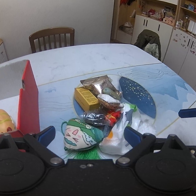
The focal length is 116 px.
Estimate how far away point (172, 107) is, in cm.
30.0
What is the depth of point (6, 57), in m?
0.899
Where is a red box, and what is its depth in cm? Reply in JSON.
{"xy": [28, 100], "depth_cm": 20.0}
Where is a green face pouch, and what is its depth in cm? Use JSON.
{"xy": [83, 136], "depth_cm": 19.0}
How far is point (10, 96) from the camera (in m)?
0.291
